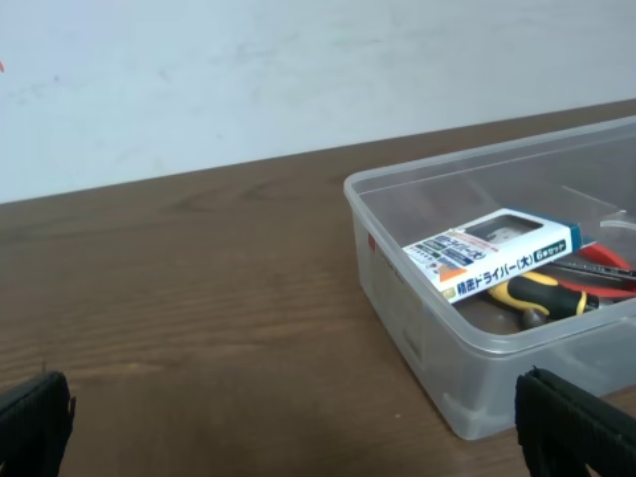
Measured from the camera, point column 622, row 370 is 261 mm away.
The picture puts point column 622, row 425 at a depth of 66 mm.
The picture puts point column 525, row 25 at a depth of 589 mm.
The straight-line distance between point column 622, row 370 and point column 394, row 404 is 138 mm.
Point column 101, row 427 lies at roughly 274 mm from the camera.
